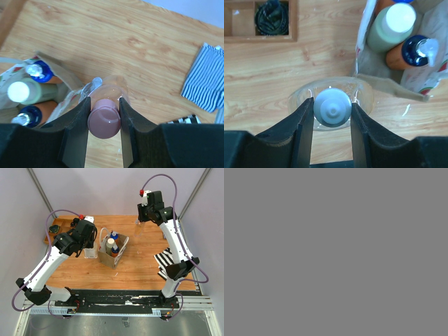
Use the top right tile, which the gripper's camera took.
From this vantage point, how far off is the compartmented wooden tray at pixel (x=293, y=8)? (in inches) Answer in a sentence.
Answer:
From the viewpoint of this photo, the compartmented wooden tray at pixel (x=293, y=8) is 16.2 inches away.
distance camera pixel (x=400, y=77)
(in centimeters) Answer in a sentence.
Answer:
From the lens, pixel (x=400, y=77) is about 43.8 centimeters away.
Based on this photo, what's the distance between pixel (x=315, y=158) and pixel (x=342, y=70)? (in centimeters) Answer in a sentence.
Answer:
As the crow flies, pixel (x=315, y=158) to pixel (x=342, y=70) is 23.9 centimeters.
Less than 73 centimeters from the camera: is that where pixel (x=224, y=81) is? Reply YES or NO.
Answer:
YES
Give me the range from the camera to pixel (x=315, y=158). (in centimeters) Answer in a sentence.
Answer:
Pixel (x=315, y=158) is at a depth of 45.5 centimeters.
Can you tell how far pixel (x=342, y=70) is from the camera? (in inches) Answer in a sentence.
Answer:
Along the camera's viewing axis, pixel (x=342, y=70) is 17.5 inches out.
